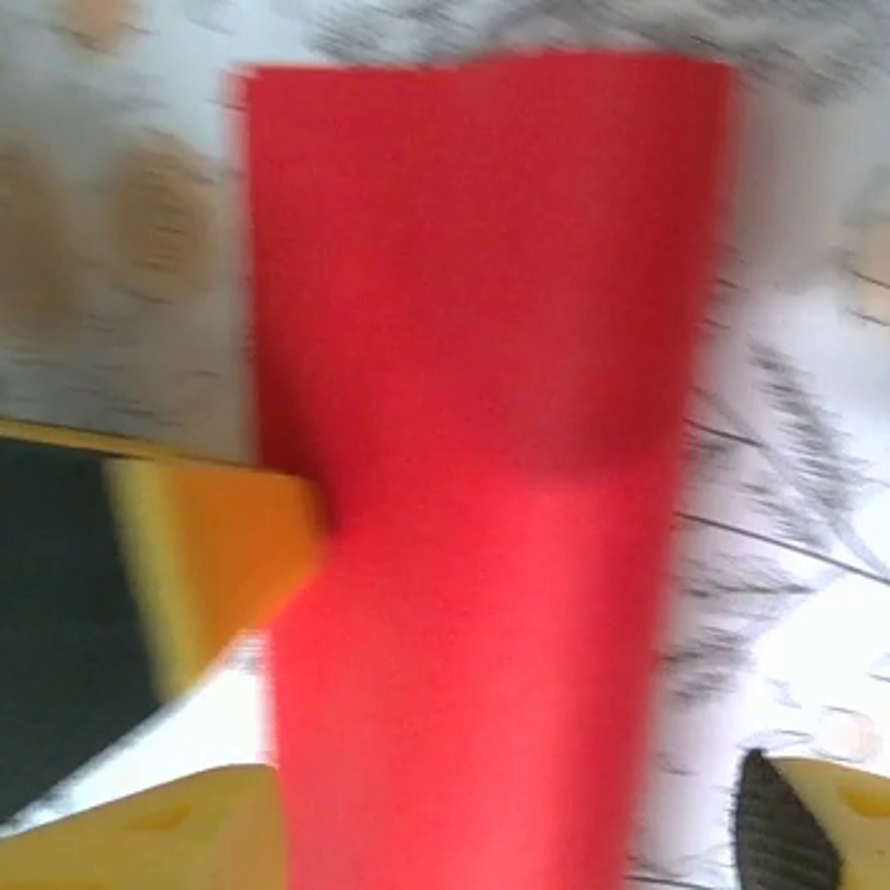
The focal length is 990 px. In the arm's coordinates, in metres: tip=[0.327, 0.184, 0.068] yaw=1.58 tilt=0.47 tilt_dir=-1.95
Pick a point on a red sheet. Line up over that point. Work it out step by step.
Red sheet: pixel (484, 236)
Spot straight below the gripper: (686, 568)
Offset right in the image ≈ -0.028 m
Offset up in the image ≈ 0.048 m
Image right, in the arm's axes = (cos(yaw), sin(yaw)) = (cos(1.58), sin(1.58)) = (-0.009, 1.000)
Image up, in the arm's axes = (-sin(yaw), cos(yaw)) = (-1.000, -0.009)
Move = offset right · image right + offset up · image up = -0.028 · (-0.009, 1.000) + 0.048 · (-1.000, -0.009) = (-0.048, -0.028) m
New position = tip + move = (0.327, 0.184) + (-0.048, -0.028) = (0.279, 0.156) m
Distance to move = √((-0.048)² + (-0.028)²) = 0.056 m
Lined up before the move (within 0.02 m)? 0.056 ≥ 0.02, so no
